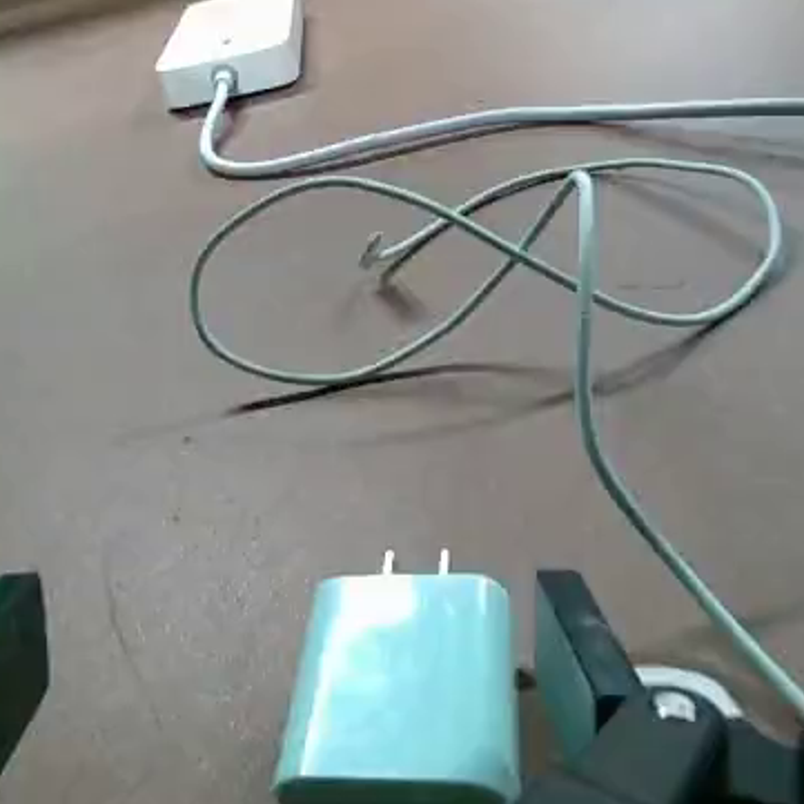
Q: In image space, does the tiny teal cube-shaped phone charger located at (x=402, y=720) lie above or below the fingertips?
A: Below
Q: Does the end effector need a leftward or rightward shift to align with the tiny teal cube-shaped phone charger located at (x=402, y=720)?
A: Right
